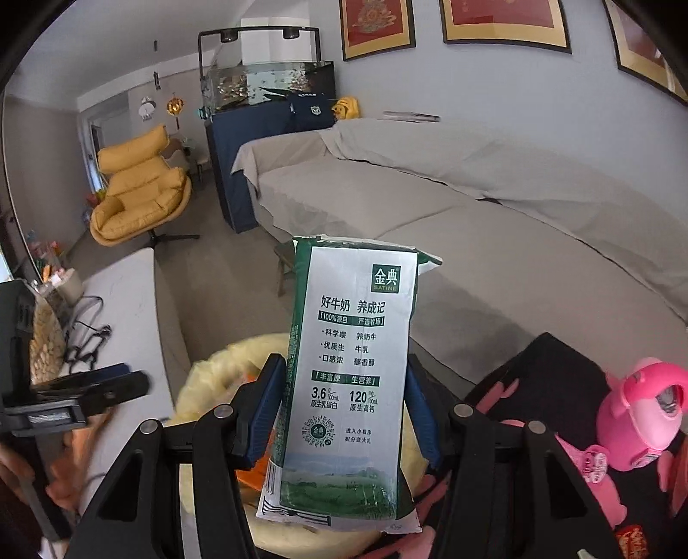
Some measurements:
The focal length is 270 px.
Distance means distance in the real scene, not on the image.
I want to know how far point (295, 352) is from point (185, 243). Reply in plain English. -> That's roughly 207.8 cm.
I need to know which is nearer the camera, point (443, 288) or point (185, 243). Reply in plain English. -> The nearer one is point (443, 288).
Identify the one closer to the camera: point (343, 390) or point (427, 98). Reply in plain English. -> point (343, 390)
Compared with point (444, 302), is point (295, 352) farther from the camera? -> No
how far is it point (343, 390) to point (443, 288)
Reply in plain English. -> The distance is about 51.4 cm.
Camera distance of point (318, 226)? Reply in plain English. -> Point (318, 226) sits about 95.3 cm away.
Taking depth into account, what's the distance between point (318, 226) and point (444, 302)? Reply in plain English. -> They're about 56.3 cm apart.
